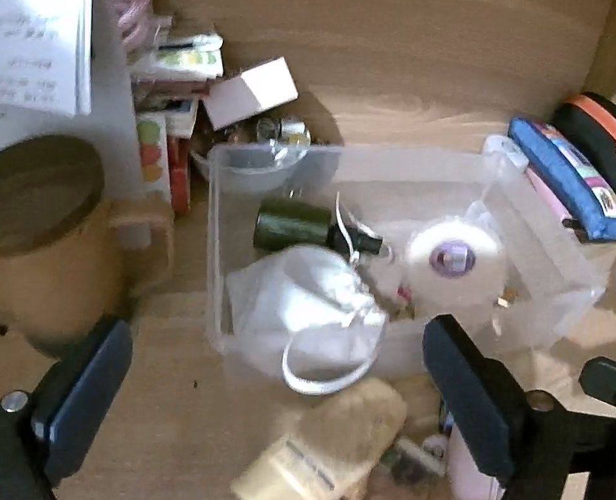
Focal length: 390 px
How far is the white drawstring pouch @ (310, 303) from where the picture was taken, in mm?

About 210 millimeters.

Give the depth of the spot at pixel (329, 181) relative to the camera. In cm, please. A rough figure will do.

Its depth is about 31 centimeters.

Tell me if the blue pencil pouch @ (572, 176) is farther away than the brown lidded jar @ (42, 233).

Yes

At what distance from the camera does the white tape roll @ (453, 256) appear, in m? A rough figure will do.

0.23 meters or so.

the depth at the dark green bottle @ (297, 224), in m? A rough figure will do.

Approximately 0.27 meters.

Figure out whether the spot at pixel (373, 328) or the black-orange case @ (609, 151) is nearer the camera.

the spot at pixel (373, 328)

